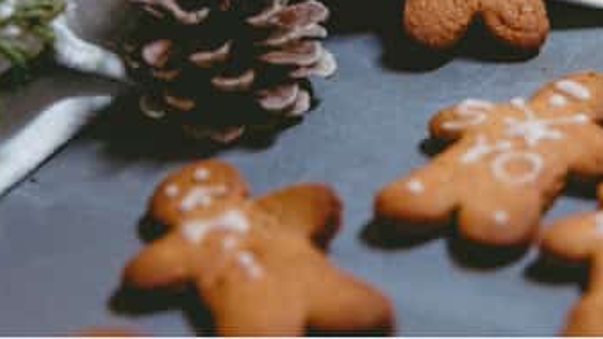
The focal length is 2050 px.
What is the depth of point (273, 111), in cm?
64.8
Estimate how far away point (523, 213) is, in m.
0.597
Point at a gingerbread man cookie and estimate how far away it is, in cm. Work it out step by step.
Position in the image: (256, 256)
Endpoints: (148, 209), (391, 316)
Size in pixels = √((391 − 148)² + (316 − 209)²) = 266 px
True size ≈ 7.6 cm
Depth = focal length × true size ÷ size in pixels = 2050 × 7.6 ÷ 266 = 58.6 cm
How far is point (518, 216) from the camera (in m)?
0.595
